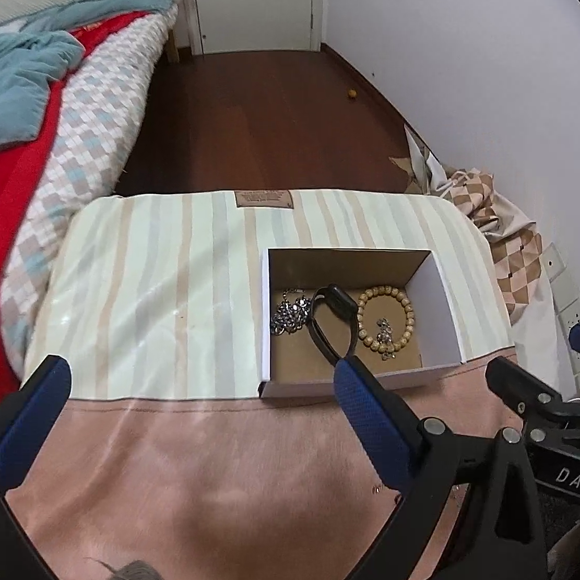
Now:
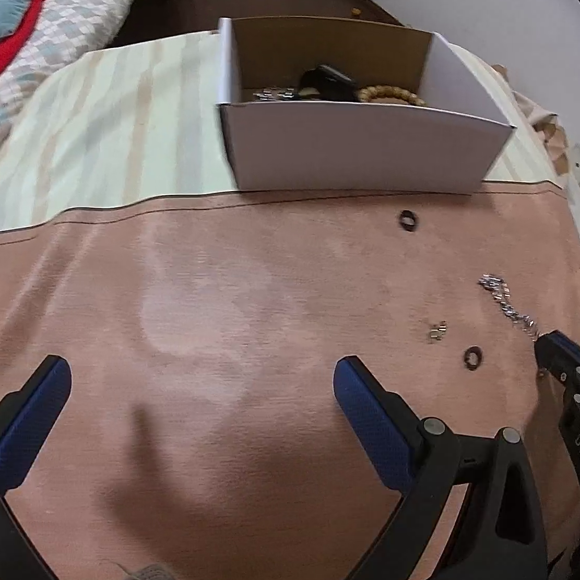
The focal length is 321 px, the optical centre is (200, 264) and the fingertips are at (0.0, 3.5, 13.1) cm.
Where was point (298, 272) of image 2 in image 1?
[296, 456]
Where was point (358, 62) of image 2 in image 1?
[361, 271]
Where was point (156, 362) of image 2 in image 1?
[205, 509]
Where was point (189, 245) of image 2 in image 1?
[226, 437]
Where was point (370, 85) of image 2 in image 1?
[368, 288]
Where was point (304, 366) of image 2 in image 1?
[295, 510]
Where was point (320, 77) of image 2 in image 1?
[330, 294]
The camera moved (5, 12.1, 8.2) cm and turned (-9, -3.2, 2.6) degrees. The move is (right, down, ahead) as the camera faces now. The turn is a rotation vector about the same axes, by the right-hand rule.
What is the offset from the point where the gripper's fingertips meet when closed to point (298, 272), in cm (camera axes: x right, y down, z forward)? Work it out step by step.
Same point in image 1: (296, 456)
Lens distortion: too large to triangulate
Depth by eye ≈ 16.8 cm
Right of the camera ≈ 5.3 cm
Down from the camera ≈ 0.4 cm
From the fingertips = (right, down, depth) − fingertips = (5.3, 0.4, 16.8) − (0.0, 3.5, 13.1) = (5.3, -3.1, 3.7) cm
Between the fingers? no
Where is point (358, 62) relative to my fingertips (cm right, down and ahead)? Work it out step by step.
Same point in image 1: (361, 271)
Lens distortion: too large to triangulate
Depth by eye ≈ 19.9 cm
Right of the camera ≈ 12.9 cm
Down from the camera ≈ -16.3 cm
From the fingertips = (right, down, depth) − fingertips = (12.9, -16.3, 19.9) − (0.0, 3.5, 13.1) = (12.9, -19.8, 6.8) cm
Between the fingers? no
